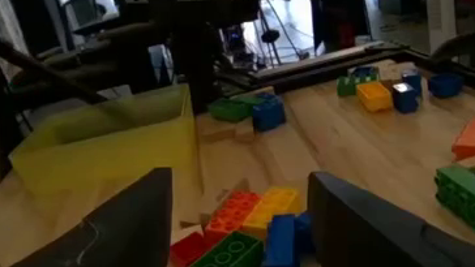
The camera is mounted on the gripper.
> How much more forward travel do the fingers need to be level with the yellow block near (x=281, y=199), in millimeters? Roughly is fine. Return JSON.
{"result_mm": 254}
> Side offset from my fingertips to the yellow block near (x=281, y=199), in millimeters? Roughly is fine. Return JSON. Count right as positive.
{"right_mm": 61}
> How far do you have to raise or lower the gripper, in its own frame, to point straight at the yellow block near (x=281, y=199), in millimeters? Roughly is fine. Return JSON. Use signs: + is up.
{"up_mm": -163}
